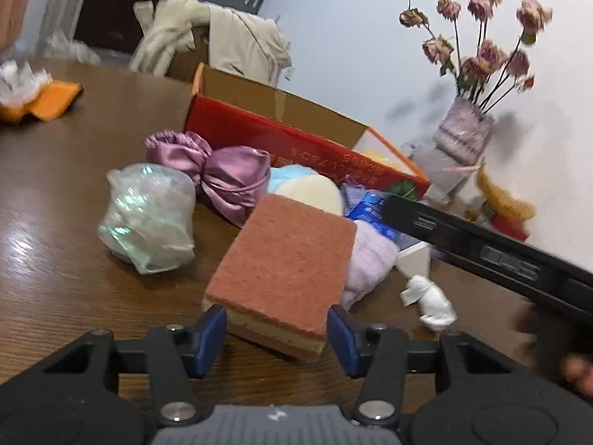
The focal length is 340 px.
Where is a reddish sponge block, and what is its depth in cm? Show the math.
Pixel: (279, 279)
Endpoints: (226, 254), (340, 295)
Apparent size = sqrt((340 - 226)**2 + (295 - 254)**2) = 121 px
Physical size ~ 6.8 cm
Depth = focal length * physical size / apparent size = 340 * 6.8 / 121 = 19.1 cm
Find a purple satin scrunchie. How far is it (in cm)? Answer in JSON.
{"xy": [233, 176], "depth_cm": 27.0}
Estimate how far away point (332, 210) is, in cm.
28.0
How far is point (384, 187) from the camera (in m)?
0.423
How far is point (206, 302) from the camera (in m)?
0.179
